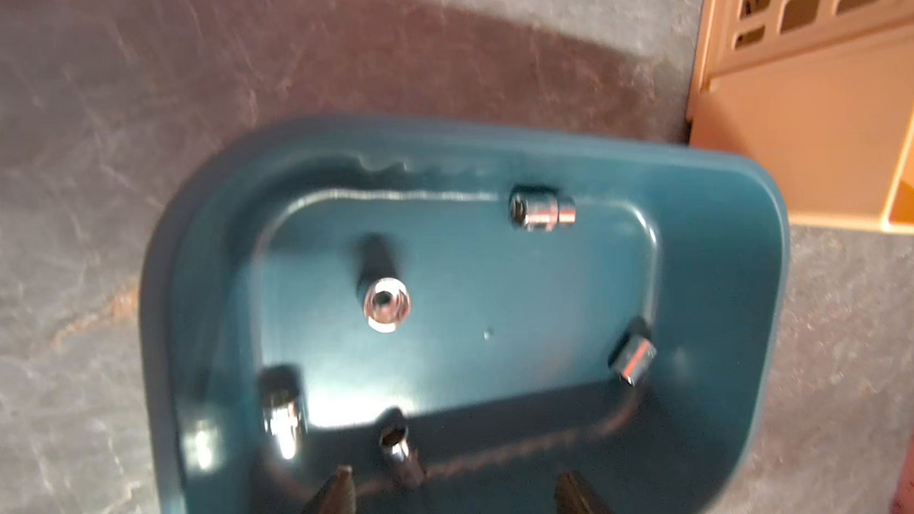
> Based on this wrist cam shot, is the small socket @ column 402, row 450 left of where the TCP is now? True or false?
true
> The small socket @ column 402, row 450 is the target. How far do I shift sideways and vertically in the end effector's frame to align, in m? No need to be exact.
0.02 meters left and 0.05 meters down
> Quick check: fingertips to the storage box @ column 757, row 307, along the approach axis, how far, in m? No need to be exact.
about 0.09 meters
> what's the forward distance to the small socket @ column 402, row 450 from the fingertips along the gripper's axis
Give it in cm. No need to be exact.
about 6 centimeters
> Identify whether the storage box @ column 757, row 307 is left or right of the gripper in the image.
right
